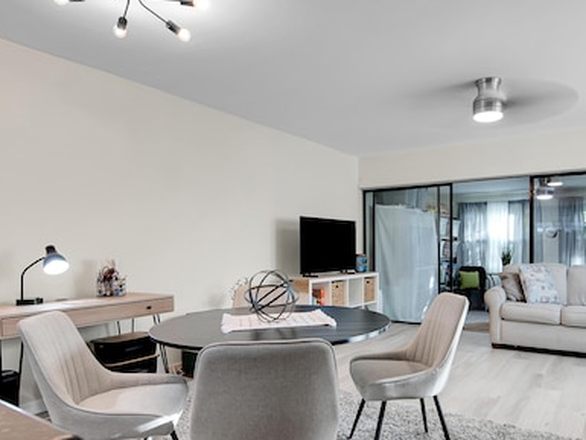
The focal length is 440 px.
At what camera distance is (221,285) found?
4388 mm

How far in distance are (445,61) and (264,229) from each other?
8.40 feet

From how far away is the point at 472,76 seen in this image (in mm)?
3332

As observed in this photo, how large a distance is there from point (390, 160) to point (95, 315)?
437 cm

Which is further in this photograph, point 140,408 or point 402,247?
point 402,247

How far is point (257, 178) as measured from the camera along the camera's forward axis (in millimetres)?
4829

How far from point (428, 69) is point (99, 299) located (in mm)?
2878

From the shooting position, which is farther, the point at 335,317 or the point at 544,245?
the point at 544,245

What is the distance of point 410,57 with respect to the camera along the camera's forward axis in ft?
10.1

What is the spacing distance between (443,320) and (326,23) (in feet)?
6.06

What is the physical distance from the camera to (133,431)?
1622 mm

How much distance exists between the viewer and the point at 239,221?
15.1 ft

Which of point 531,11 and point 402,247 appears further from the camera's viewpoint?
point 402,247

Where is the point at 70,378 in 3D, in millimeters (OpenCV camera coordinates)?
(-901, 662, 1907)

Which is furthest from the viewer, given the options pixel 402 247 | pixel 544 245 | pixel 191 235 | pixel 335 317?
pixel 402 247

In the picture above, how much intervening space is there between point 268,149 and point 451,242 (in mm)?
2920

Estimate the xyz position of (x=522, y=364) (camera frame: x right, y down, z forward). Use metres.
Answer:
(2.12, 1.33, 3.68)

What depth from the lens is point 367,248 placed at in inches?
255

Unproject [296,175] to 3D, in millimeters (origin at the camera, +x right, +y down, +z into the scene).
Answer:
(68, -507, 5324)

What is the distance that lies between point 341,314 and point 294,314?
0.82 ft

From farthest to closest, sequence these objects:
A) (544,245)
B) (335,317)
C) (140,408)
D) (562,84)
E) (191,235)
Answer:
(544,245) > (191,235) > (562,84) > (335,317) > (140,408)

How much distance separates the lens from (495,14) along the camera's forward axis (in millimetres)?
2472

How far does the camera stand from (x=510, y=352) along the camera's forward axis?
4.12 metres
